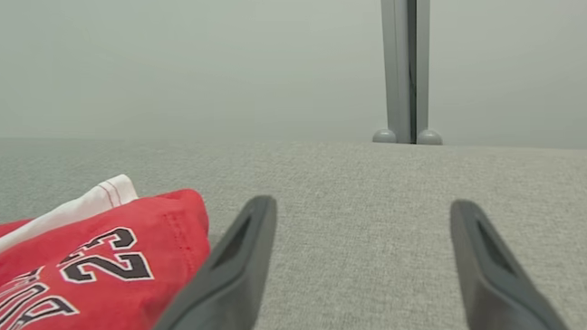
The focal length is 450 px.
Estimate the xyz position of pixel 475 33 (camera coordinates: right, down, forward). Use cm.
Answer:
(24.2, -17.8, 57.3)

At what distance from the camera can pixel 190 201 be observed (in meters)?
0.253

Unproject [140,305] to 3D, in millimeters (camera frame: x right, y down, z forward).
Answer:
(-57, 53, 177)

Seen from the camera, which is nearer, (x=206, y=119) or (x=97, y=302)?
(x=97, y=302)

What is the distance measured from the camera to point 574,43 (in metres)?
0.530

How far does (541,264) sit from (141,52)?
71.7cm

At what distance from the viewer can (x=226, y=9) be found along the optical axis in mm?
690

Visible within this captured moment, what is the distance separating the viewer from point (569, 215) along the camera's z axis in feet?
0.841

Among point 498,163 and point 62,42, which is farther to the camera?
point 62,42

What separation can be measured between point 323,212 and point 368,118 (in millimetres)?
418

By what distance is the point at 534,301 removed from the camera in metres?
0.069

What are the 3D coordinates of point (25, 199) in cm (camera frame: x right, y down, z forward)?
(-21.0, 2.8, 38.7)

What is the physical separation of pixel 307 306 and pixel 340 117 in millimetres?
510

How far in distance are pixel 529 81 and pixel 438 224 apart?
415 millimetres

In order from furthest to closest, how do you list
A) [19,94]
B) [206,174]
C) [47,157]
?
1. [19,94]
2. [47,157]
3. [206,174]

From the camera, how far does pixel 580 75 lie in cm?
54.4

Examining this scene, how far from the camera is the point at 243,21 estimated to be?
68.8 cm

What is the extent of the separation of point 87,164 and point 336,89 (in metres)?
0.370

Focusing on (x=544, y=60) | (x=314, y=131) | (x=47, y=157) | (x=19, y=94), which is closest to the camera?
(x=47, y=157)

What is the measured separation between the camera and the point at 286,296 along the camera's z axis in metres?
0.235

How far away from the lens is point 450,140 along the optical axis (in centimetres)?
66.0

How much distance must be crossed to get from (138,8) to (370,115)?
1.300 ft

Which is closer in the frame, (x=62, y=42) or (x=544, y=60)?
(x=544, y=60)
